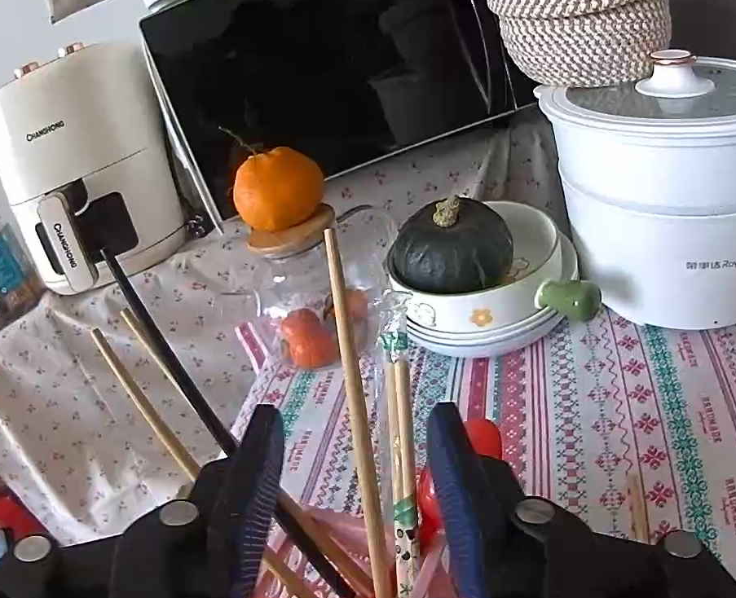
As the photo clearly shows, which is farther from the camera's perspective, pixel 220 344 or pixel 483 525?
pixel 220 344

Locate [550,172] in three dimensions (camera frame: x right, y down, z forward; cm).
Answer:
(25.0, -17.2, 64.0)

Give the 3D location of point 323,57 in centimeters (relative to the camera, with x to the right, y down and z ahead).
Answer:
(-4.5, -25.1, 47.9)

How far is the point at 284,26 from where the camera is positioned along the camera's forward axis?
1.477 feet

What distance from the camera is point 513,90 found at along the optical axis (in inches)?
21.39

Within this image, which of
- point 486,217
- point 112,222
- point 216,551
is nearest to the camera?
point 216,551

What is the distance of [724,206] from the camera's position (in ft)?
0.88

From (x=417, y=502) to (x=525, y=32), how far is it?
1.177 feet

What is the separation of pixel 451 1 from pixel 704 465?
51.0 centimetres

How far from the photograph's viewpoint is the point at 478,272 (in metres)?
0.38

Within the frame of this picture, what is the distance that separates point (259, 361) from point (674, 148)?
50.1cm

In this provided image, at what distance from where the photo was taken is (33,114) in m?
0.45

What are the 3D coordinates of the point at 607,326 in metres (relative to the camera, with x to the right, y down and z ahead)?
(0.202, 0.024, 0.391)

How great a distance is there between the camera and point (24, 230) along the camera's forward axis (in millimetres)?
529

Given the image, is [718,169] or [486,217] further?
[486,217]

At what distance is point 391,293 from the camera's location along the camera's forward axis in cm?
41.8

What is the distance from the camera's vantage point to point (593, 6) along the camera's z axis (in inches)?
11.61

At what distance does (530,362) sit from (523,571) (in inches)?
13.28

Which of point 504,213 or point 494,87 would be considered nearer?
point 504,213

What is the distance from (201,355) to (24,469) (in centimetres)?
35.4

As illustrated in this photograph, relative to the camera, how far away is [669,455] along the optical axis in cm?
27.2

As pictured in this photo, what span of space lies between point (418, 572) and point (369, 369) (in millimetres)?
265

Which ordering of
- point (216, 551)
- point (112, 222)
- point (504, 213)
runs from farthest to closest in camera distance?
1. point (112, 222)
2. point (504, 213)
3. point (216, 551)
